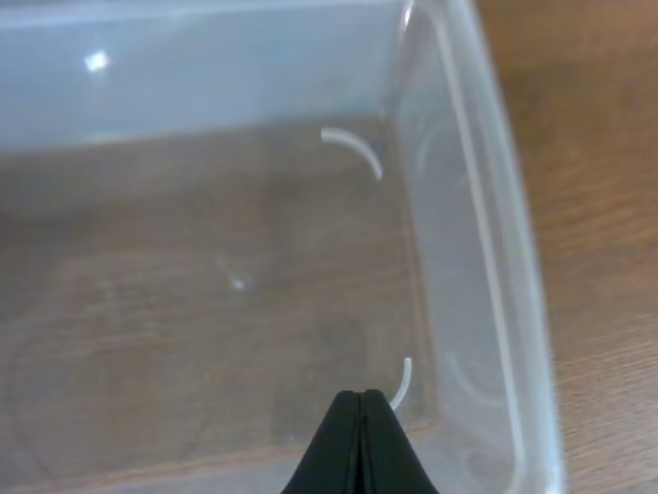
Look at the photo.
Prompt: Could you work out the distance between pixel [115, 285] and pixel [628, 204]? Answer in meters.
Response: 0.270 m.

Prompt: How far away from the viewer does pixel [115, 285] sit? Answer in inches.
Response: 9.4 in.

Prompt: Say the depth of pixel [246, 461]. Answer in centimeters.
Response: 22.2 cm.

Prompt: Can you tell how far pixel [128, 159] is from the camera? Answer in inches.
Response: 9.9 in.

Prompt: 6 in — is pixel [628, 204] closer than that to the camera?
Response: No.

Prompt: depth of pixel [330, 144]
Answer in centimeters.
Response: 25.2 cm.

